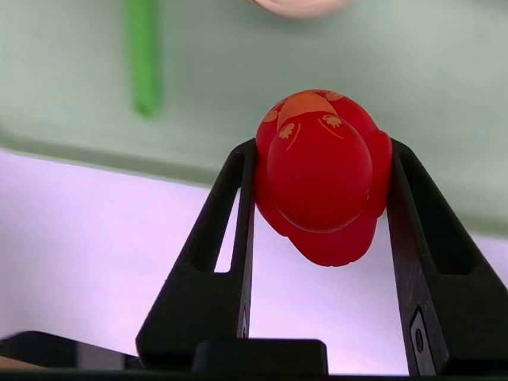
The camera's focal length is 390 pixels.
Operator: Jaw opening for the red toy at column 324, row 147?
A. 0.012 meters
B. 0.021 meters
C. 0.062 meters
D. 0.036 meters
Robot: D.
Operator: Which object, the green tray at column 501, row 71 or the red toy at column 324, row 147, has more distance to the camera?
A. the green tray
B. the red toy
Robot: A.
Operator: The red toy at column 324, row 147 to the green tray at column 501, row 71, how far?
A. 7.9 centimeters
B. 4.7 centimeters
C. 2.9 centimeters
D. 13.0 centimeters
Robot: D.
